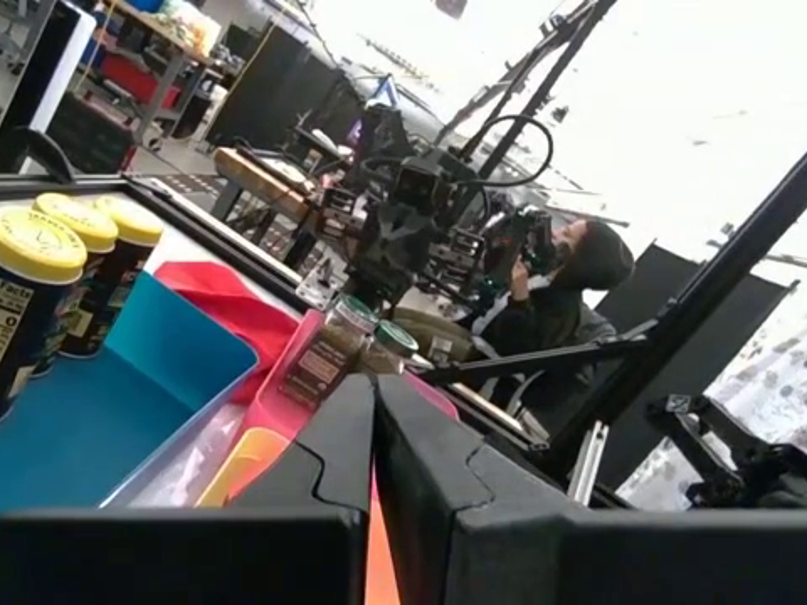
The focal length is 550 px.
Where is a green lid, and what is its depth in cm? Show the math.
Location: (395, 338)
Opposite edges: (377, 328), (416, 350)
Size in the image = √((416 − 377)² + (350 − 328)²) = 45 px
Physical size ≈ 4.2 cm
Distance from the camera = focal length × physical size / size in the image = 550 × 4.2 / 45 = 51.3 cm
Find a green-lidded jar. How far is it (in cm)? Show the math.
Location: (328, 355)
Opposite edges: (297, 400), (363, 305)
Size in the image = √((363 − 297)² + (400 − 305)²) = 116 px
Physical size ≈ 11.2 cm
Distance from the camera = focal length × physical size / size in the image = 550 × 11.2 / 116 = 53.1 cm
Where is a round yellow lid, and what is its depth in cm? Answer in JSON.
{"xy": [26, 241], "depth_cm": 25.7}
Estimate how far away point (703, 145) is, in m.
3.375
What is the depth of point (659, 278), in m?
3.266
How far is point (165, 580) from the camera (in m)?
0.035
